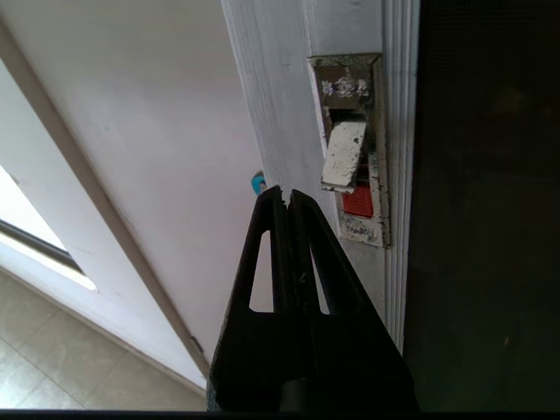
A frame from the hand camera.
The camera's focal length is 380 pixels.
i need the depth for the point at x=69, y=126
0.768 m

camera to the point at x=221, y=171 distance pls
0.597 m

Which lies at the greater depth: the point at x=102, y=367 or the point at x=24, y=294?
the point at x=24, y=294

please estimate depth for the point at x=223, y=146
0.558 m

Tell me how far it is between the point at x=223, y=146 and the point at x=216, y=57.
0.134 m

Measure how far the point at x=207, y=273 and the point at x=102, y=367 are from each other.
1.263 m

I need the depth offset of the point at x=207, y=273 relative to the point at x=216, y=57, please.
0.404 m

